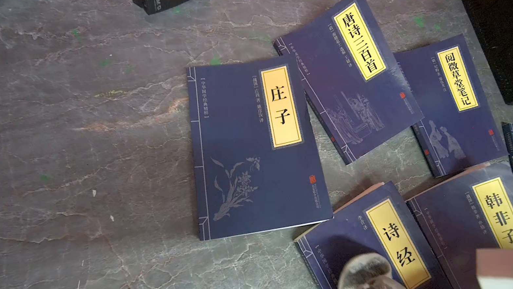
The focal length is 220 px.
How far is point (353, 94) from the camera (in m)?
0.299
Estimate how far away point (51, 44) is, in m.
0.243
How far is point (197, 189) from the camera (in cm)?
22.4
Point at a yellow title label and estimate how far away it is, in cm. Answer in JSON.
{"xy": [384, 219], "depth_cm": 25.2}
